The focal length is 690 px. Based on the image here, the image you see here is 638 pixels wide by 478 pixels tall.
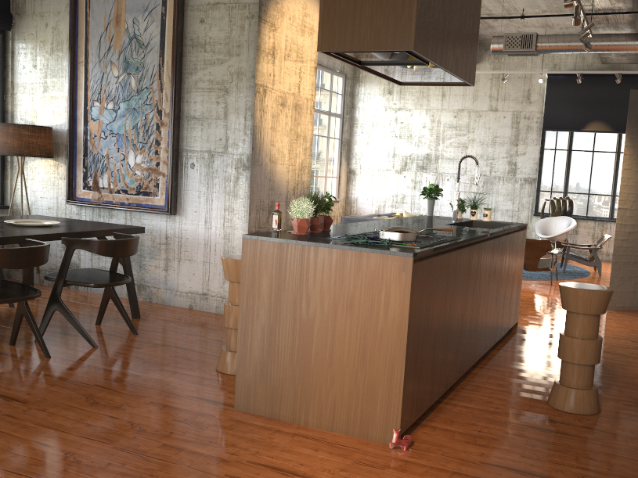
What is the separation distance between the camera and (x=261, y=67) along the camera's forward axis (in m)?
7.82

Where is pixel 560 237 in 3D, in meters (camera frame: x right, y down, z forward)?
(5.41, -0.04, 15.41)

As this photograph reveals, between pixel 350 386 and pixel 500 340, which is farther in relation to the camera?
pixel 500 340

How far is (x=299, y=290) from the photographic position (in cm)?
467

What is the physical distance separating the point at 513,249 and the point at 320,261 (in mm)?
3601

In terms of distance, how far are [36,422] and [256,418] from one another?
56.0 inches

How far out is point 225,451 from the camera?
4.22 meters

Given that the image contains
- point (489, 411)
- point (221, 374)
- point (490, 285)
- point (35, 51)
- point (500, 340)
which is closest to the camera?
point (489, 411)

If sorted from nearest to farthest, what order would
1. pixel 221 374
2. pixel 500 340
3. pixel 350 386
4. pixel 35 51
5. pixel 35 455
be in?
pixel 35 455 < pixel 350 386 < pixel 221 374 < pixel 500 340 < pixel 35 51

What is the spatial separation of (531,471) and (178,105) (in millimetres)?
5744

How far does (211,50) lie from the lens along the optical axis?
7.95 m

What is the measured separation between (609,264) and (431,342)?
484 inches

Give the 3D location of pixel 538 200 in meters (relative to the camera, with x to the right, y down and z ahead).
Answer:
(5.53, -0.96, 17.30)

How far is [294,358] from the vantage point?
472 centimetres

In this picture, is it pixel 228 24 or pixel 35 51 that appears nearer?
pixel 228 24

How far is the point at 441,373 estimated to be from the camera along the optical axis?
17.2ft

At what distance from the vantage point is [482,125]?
17.7 m

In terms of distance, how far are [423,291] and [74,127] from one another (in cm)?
593

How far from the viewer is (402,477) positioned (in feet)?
13.1

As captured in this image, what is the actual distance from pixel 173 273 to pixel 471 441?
15.7 feet

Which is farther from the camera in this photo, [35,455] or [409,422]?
[409,422]

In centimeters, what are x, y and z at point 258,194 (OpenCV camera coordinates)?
(-69, -51, 802)

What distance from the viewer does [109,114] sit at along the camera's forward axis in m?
8.58
